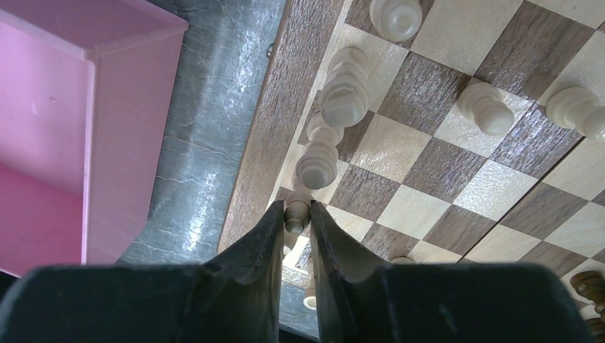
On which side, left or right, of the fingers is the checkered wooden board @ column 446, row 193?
Relative to the gripper, the checkered wooden board @ column 446, row 193 is on the right.
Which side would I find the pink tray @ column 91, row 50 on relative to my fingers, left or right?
Relative to the end effector, the pink tray @ column 91, row 50 falls on the left.
